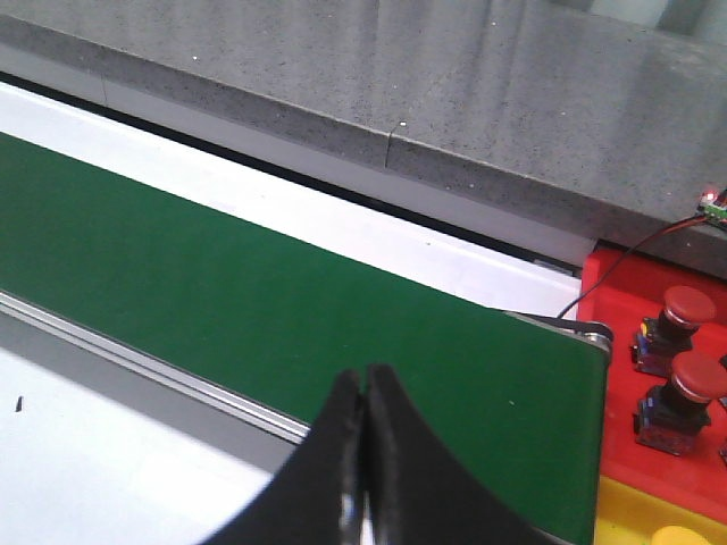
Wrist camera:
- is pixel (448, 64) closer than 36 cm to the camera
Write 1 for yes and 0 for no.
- 0
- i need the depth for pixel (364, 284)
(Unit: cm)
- Estimated at 41.4 cm.
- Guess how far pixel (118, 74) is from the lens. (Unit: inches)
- Depth: 24.6 in.
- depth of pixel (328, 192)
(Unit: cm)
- Depth: 62.7 cm.
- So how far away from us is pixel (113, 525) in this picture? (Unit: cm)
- Pixel (113, 525) sits about 33.7 cm away.
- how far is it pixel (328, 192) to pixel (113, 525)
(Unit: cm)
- They're about 38.9 cm apart.
